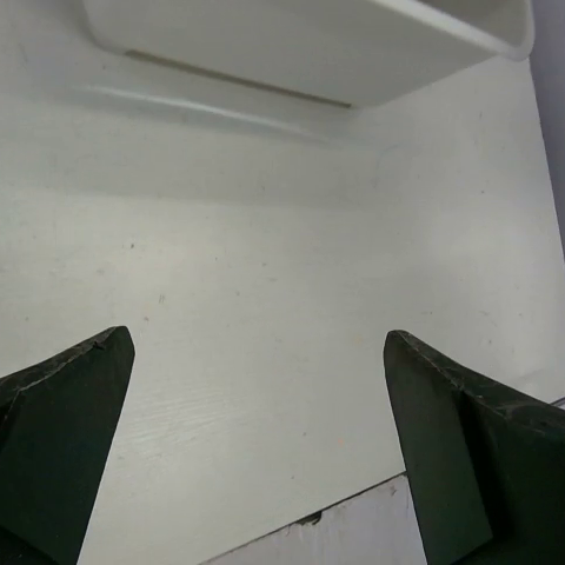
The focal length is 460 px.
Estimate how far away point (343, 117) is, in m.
0.479
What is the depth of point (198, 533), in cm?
34.8
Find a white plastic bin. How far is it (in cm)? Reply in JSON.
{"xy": [350, 52], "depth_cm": 35.2}
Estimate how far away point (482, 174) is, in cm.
61.1
